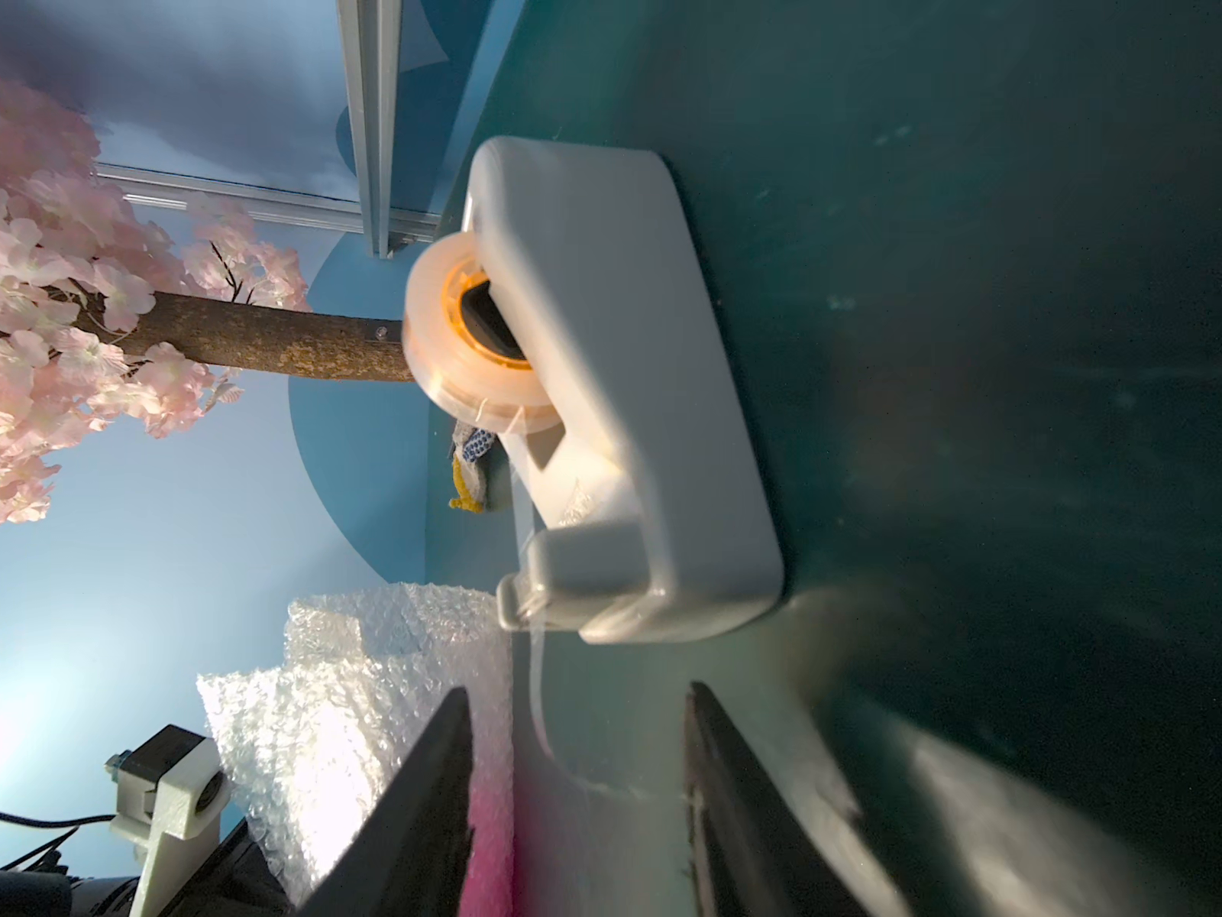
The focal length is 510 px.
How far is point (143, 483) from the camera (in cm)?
72.8
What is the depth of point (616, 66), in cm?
17.7
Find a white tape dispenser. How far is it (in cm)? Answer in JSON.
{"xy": [623, 380], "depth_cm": 10.0}
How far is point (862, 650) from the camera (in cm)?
8.1
